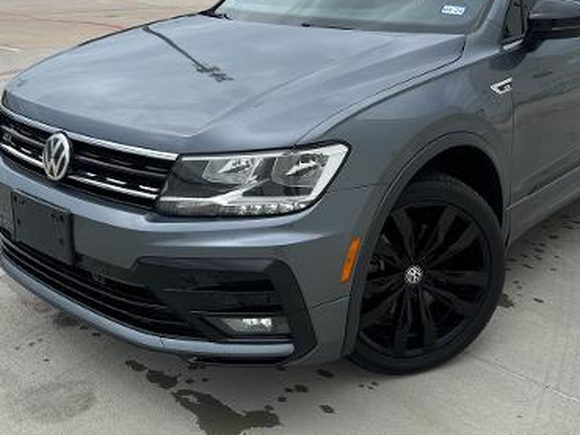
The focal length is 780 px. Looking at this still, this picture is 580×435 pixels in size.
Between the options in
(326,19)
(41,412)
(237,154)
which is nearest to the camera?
(237,154)

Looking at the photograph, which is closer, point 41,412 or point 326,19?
point 41,412

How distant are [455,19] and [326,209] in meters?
1.24

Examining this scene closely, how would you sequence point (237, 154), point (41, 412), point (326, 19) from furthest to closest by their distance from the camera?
point (326, 19) > point (41, 412) > point (237, 154)

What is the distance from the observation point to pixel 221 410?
2908 mm

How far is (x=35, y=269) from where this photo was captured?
3000mm

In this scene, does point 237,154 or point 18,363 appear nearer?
point 237,154

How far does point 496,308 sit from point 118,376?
5.26 feet

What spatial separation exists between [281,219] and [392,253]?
0.55 meters

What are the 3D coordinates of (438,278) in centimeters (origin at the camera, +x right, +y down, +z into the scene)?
(56, 23, 297)

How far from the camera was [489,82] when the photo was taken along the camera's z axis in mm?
3025

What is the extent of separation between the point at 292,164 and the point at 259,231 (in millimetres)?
230

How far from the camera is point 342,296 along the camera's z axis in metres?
2.56

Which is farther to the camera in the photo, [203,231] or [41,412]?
[41,412]

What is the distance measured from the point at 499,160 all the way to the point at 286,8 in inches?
51.2

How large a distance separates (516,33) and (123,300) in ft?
6.35

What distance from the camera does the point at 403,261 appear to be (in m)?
2.83

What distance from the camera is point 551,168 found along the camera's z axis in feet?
11.7

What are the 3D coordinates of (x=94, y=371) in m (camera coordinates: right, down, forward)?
(-0.75, 0.59, 3.16)

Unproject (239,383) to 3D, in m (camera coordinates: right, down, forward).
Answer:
(-0.19, 0.63, 3.07)

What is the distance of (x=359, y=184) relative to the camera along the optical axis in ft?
8.21

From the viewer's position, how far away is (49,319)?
11.7 feet

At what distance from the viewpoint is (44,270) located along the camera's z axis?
295 centimetres
